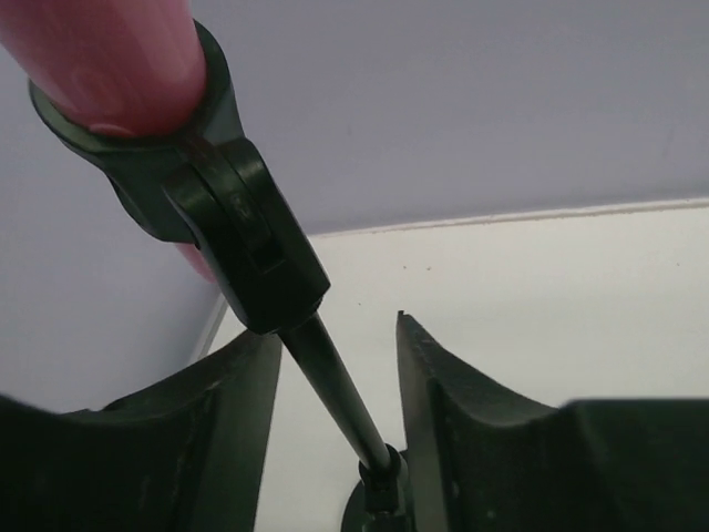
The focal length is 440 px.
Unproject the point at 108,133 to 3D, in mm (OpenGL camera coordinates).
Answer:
(-50, 28, -86)

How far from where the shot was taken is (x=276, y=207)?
8.5cm

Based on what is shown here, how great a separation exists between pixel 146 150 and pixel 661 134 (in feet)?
1.558

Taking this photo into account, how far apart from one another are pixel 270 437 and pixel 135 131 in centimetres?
33.8

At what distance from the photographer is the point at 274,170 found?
50.9 cm

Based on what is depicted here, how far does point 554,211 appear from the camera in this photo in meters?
0.478

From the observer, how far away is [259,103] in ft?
1.479

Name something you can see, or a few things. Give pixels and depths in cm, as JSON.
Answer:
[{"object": "stand rod", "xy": [329, 377], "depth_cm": 12.5}, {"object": "clip", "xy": [223, 211], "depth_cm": 7.9}, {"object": "pink microphone", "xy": [111, 61], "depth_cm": 7.5}]

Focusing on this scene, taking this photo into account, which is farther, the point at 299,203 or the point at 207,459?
the point at 299,203

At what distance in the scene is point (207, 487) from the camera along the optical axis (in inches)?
3.02

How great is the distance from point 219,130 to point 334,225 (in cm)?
46.0

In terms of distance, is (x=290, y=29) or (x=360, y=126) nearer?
(x=290, y=29)

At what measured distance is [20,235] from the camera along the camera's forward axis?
13.08 inches

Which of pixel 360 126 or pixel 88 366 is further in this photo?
pixel 360 126

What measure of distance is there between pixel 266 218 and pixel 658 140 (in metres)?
0.466

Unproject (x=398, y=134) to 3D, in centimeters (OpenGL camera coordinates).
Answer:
(4.3, 14.3, -45.3)

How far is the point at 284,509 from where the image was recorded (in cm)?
33.1

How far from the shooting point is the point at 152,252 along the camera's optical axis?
465 millimetres
